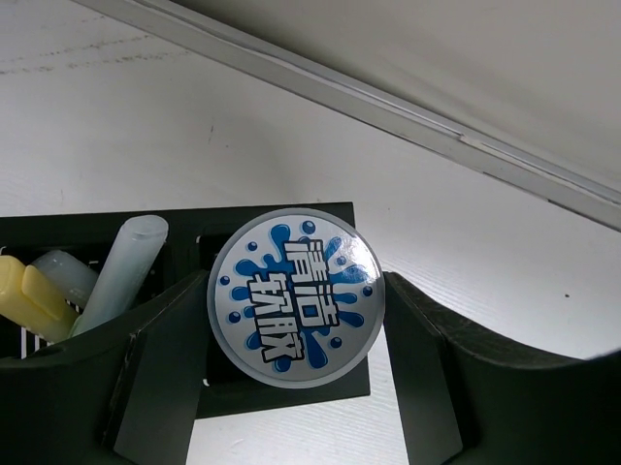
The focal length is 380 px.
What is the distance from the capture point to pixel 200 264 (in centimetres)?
19.8

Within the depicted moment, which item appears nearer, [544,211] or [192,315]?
[192,315]

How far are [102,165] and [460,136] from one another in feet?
1.12

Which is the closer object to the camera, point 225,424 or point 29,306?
point 29,306

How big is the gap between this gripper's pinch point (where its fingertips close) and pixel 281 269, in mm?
22

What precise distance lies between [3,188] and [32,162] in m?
0.03

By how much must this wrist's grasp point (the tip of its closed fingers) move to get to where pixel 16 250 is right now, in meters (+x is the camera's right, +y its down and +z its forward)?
(-0.137, -0.010, 0.031)

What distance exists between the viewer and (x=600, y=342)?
37.7 cm

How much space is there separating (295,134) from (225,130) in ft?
0.21

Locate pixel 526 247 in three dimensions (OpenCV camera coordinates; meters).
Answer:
(0.214, 0.010, 0.378)

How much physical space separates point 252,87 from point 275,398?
0.898 feet

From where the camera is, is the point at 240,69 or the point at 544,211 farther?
the point at 544,211

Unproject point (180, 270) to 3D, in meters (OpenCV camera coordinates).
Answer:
(-0.068, 0.017, 0.194)

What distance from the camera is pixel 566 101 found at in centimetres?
31.1

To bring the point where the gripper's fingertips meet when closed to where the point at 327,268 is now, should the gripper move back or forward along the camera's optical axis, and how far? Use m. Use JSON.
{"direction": "back", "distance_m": 0.019}

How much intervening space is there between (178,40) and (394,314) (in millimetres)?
338

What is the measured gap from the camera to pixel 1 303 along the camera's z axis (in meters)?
0.17

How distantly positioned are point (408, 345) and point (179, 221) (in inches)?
5.45

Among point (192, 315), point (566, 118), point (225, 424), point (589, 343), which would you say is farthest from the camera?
point (589, 343)

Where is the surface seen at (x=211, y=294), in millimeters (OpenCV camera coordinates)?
(-35, 20, 131)

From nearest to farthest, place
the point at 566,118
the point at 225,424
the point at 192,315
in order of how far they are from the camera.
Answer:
1. the point at 192,315
2. the point at 225,424
3. the point at 566,118

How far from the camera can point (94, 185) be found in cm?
31.4

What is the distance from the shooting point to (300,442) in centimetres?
31.5

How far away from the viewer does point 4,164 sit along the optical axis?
30.4 cm

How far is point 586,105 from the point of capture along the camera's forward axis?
30.6 centimetres

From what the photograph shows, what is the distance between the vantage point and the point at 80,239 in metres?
0.19

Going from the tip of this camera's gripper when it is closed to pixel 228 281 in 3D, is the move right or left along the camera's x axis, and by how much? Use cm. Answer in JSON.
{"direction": "left", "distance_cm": 2.2}
